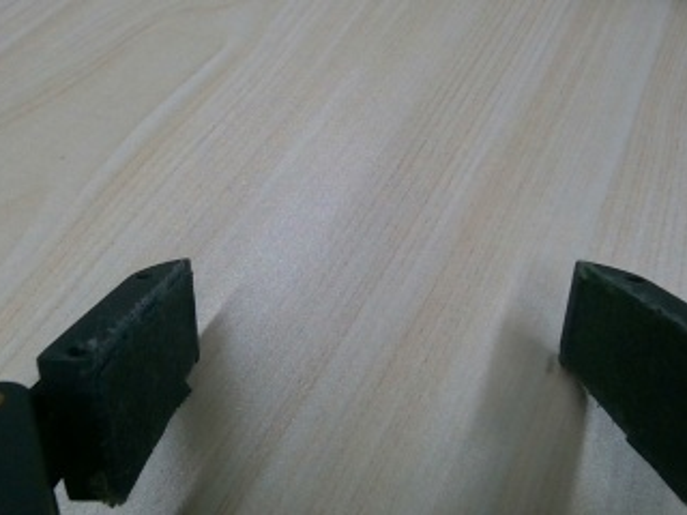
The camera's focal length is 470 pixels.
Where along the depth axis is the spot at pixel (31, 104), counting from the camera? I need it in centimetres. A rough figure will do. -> ~14 centimetres
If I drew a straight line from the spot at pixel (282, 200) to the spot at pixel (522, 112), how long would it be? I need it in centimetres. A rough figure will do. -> ~8 centimetres
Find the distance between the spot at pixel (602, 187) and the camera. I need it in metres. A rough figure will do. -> ~0.13 metres
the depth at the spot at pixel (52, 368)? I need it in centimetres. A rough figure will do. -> ~6 centimetres
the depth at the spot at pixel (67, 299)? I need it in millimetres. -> ~107 millimetres
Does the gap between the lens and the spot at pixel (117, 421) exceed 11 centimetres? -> no
